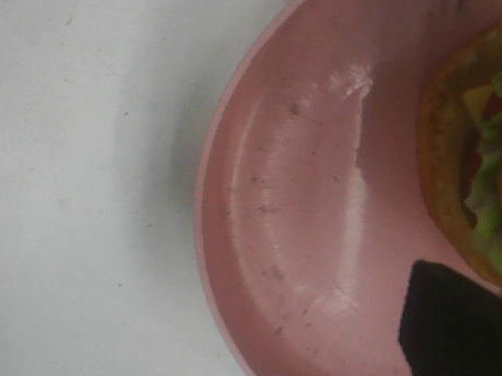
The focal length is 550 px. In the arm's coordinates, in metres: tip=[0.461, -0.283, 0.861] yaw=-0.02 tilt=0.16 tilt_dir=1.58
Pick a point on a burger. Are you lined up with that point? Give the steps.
Burger: pixel (500, 156)
Going straight down, the gripper lands at: (187, 182)
Gap right in the picture ~ 0.091 m
Gap up in the picture ~ 0.025 m
Picture right, in the arm's axes = (cos(yaw), sin(yaw)) = (cos(-0.02), sin(-0.02)) = (1.000, -0.020)
Picture up, in the arm's axes = (-sin(yaw), cos(yaw)) = (0.020, 1.000)
Move = gap right * picture right + gap up * picture up = 0.091 * (1.000, -0.020) + 0.025 * (0.020, 1.000) = (0.091, 0.023) m
Goal = tip + move = (0.461, -0.283) + (0.091, 0.023) = (0.552, -0.260) m
Distance to move = sqrt(0.091**2 + 0.023**2) = 0.094 m
Lined up (within 0.02 m)? 0.094 >= 0.02, so no
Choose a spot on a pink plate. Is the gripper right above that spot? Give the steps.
Pink plate: pixel (301, 203)
Going straight down, the gripper lands at: (187, 182)
Gap right in the picture ~ 0.048 m
Gap up in the picture ~ -0.008 m
Picture right, in the arm's axes = (cos(yaw), sin(yaw)) = (cos(-0.02), sin(-0.02)) = (1.000, -0.020)
Picture up, in the arm's axes = (-sin(yaw), cos(yaw)) = (0.020, 1.000)
Move = gap right * picture right + gap up * picture up = 0.048 * (1.000, -0.020) + (-0.008) * (0.020, 1.000) = (0.048, -0.009) m
Goal = tip + move = (0.461, -0.283) + (0.048, -0.009) = (0.509, -0.292) m
Distance to move = sqrt(0.048**2 + (-0.009)**2) = 0.049 m
Lined up (within 0.02 m)? 0.049 >= 0.02, so no
